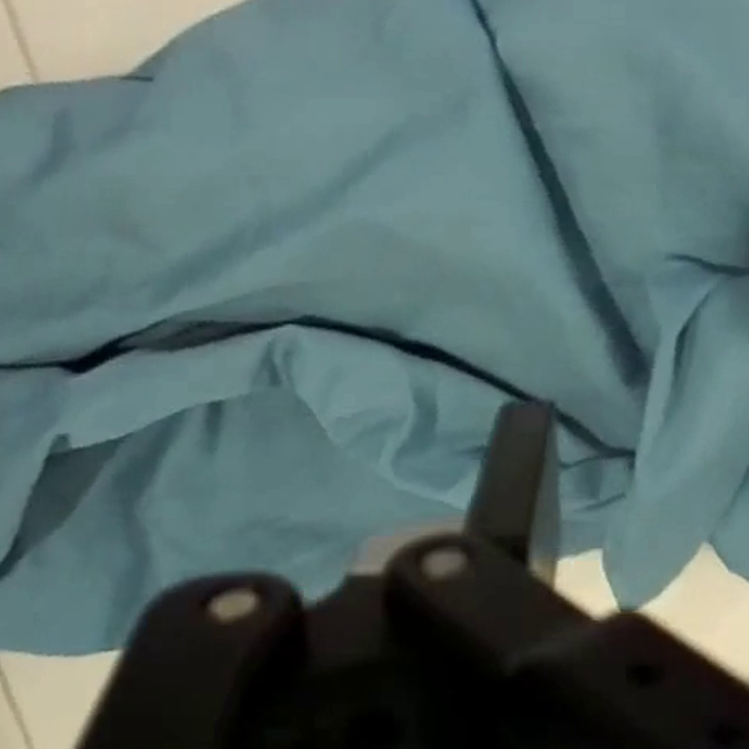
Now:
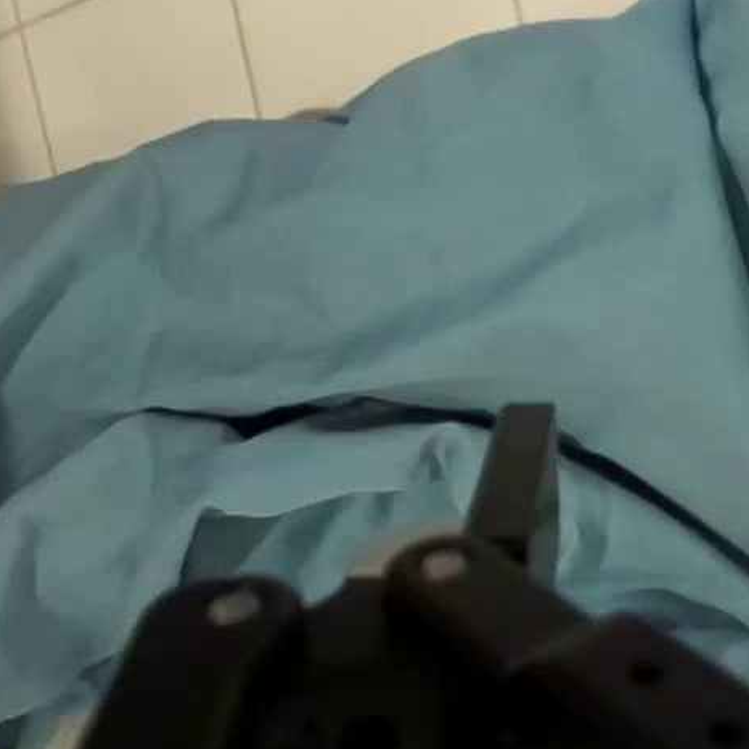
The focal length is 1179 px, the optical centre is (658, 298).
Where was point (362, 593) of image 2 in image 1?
on the gripper
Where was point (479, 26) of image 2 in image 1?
out of view
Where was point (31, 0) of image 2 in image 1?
out of view
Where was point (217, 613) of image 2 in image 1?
on the gripper
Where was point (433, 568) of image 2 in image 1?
on the gripper
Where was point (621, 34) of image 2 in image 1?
out of view
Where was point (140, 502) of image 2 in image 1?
out of view
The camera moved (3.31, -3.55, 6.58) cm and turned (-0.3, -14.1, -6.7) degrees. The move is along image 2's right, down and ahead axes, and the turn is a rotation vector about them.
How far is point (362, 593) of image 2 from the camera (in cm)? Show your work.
Match in image 1: it moves with the camera, so can't triangulate
Depth by eye ~ 11.9 cm
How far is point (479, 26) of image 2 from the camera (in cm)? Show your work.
Match in image 1: out of view, so can't triangulate
Depth by eye ~ 36.1 cm
